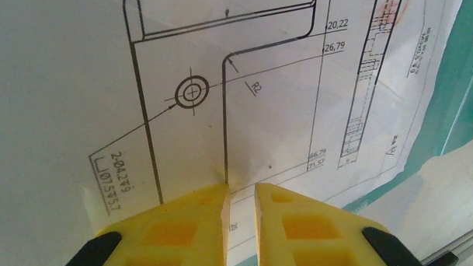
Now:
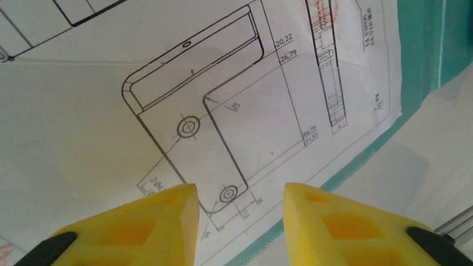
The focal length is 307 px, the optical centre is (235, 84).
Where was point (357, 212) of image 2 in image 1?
on the gripper
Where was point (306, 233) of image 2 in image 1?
on the gripper
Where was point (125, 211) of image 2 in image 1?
on the gripper
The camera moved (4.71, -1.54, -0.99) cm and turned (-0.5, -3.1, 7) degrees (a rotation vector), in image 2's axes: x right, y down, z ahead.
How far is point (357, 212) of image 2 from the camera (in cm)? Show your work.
Match in image 1: it moves with the camera, so can't triangulate
Depth by eye ≈ 7.1 cm
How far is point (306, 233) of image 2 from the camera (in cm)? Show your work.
Match in image 1: it moves with the camera, so can't triangulate
Depth by eye ≈ 6.5 cm
